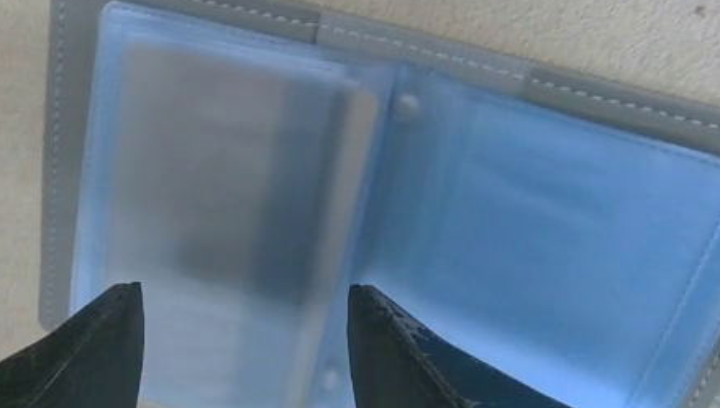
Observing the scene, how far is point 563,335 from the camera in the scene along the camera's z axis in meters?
0.167

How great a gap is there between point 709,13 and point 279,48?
0.081 m

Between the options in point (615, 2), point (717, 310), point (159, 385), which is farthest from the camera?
point (159, 385)

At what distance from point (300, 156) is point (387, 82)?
2.5 centimetres

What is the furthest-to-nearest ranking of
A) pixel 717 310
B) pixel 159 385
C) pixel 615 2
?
pixel 159 385
pixel 717 310
pixel 615 2

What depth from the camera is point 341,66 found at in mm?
149

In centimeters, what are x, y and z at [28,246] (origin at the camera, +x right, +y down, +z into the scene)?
(-9.1, 1.2, 18.5)

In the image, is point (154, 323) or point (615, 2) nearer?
point (615, 2)

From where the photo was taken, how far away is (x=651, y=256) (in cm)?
15.7

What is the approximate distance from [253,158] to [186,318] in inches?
1.86

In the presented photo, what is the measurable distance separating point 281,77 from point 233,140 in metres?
0.018

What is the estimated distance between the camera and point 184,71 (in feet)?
0.507

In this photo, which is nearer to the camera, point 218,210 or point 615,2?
point 615,2

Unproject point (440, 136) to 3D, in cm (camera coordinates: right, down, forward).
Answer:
(1.6, -1.4, 15.0)

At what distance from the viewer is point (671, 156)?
148 mm

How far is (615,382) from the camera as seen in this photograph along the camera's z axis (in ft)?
0.561

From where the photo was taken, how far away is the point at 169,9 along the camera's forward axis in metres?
0.151

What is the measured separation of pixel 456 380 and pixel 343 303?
79 millimetres

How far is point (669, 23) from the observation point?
0.140m

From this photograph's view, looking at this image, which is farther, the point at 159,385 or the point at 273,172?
the point at 159,385

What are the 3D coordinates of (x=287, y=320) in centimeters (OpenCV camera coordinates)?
(-1.8, 2.8, 17.5)

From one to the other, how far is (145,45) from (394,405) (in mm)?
98

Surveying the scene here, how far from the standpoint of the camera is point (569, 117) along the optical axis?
0.482ft
